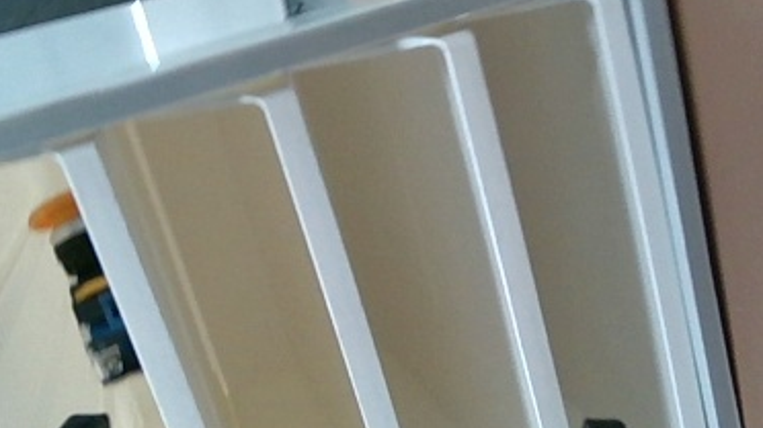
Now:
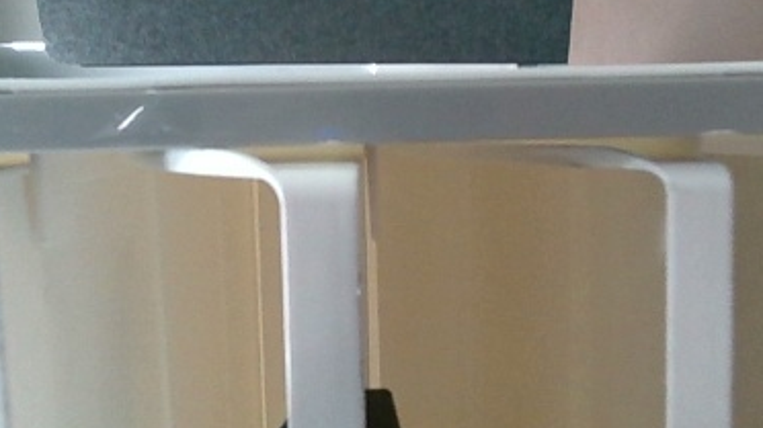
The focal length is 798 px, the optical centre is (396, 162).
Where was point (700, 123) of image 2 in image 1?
[454, 13]
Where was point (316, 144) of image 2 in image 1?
[271, 74]
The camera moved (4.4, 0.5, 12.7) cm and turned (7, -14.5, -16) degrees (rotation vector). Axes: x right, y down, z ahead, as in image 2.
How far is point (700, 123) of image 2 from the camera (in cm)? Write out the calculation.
In image 1: (454, 13)
Lens distortion: small
Without the rotation = (454, 13) rotated by (-7, 14.5, 16) degrees = (688, 157)
Parallax in y = 157 - 123 = 34 px
Pixels from centre = 157 - 162 = -5 px
Depth = (focal length × move down - pixels from centre × move ahead) / parallax = (798 × 0.5 - (-5) × 12.7) / 34 = (399 - (-63.5)) / 34 = 462.5 / 34 = 13.6 cm
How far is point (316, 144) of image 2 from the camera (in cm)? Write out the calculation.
In image 1: (271, 74)
Lens distortion: small
Without the rotation = (271, 74) rotated by (-7, 14.5, 16) degrees = (487, 169)
Parallax in x = 487 - 316 = 171 px
Pixels from centre = 487 - 396 = 91 px
Depth = (focal length × move right - pixels from centre × move ahead) / parallax = (798 × 4.4 - 91 × 12.7) / 171 = (3511.2 - 1155.7) / 171 = 2355.5 / 171 = 13.8 cm
